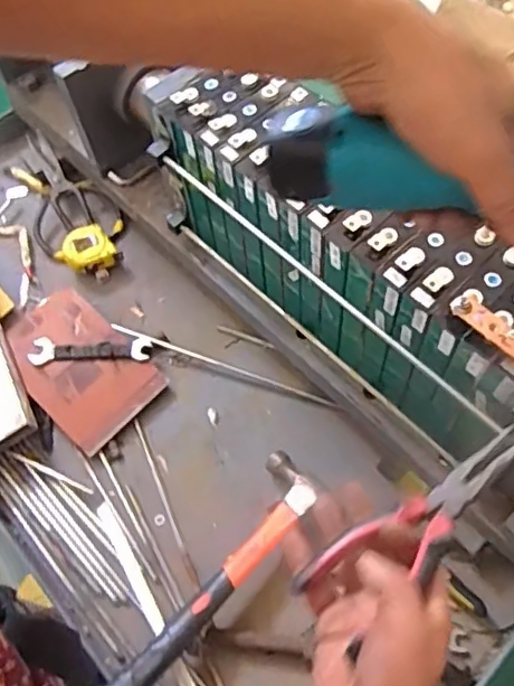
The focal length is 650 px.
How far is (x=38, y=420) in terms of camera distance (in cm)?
84.4

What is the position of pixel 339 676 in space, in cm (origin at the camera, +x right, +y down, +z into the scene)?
(5.2, 20.7, 43.3)

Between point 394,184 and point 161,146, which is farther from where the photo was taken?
point 161,146

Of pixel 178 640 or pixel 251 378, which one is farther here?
pixel 251 378

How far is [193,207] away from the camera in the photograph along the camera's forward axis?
0.813m

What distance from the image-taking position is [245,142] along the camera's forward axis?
0.643m

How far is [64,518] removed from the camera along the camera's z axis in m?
0.798

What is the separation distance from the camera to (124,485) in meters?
0.816

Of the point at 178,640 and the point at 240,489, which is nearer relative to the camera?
the point at 178,640

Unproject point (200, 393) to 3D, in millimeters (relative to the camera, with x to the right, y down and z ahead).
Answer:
(-74, 60, 858)

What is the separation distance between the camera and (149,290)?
92.5 centimetres

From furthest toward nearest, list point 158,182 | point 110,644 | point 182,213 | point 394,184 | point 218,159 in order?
point 158,182, point 182,213, point 110,644, point 218,159, point 394,184

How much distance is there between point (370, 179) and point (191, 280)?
60.9 cm

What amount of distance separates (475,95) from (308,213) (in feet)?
1.097

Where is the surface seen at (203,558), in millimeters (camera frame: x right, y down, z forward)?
(-61, 240, 768)

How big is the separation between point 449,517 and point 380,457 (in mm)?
323

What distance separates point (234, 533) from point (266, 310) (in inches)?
10.37

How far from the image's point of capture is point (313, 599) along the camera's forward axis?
474mm

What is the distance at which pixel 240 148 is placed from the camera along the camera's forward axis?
2.116 ft

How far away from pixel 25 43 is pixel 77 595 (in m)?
0.640

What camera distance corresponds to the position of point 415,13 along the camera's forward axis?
0.884 feet

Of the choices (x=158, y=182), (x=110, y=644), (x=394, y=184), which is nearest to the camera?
(x=394, y=184)

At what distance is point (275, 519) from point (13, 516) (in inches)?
12.35
